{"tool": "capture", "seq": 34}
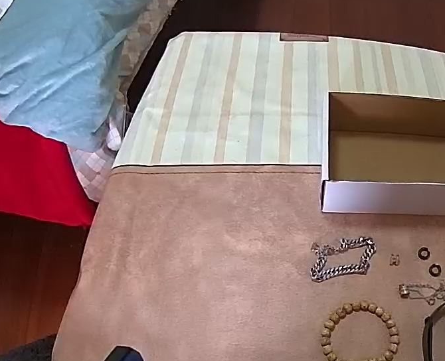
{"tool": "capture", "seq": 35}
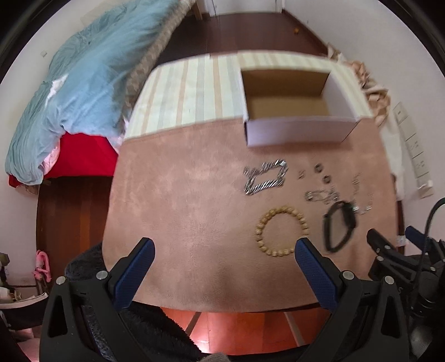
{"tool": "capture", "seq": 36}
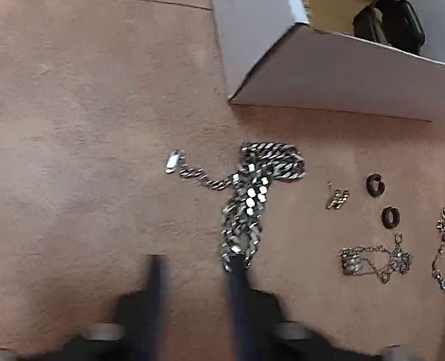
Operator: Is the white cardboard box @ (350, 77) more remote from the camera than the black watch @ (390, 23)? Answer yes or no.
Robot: No
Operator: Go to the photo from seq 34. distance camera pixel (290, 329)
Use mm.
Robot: 385 mm
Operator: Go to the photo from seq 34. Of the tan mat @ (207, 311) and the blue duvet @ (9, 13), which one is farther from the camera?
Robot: The blue duvet
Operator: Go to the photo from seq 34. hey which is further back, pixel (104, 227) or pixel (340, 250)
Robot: Pixel (104, 227)
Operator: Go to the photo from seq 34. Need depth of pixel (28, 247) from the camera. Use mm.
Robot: 1012 mm
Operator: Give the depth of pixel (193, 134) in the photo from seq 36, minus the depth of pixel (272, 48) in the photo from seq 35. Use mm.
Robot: -799 mm
